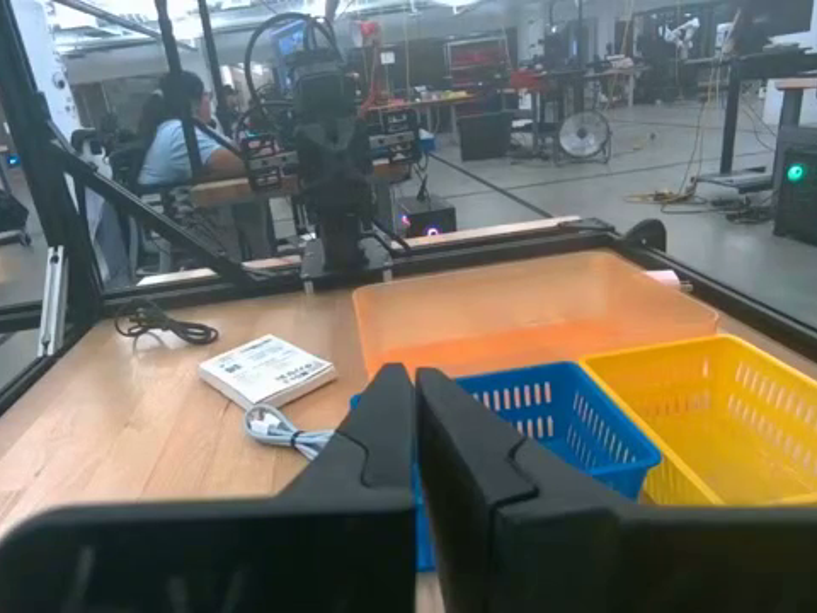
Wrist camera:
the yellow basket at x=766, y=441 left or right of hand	right
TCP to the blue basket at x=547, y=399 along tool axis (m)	0.234
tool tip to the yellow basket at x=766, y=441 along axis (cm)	19.1
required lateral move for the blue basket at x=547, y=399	right
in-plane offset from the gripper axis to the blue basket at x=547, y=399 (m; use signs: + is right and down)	0.107, 0.135
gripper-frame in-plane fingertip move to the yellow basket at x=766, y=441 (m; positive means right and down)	0.232, 0.141
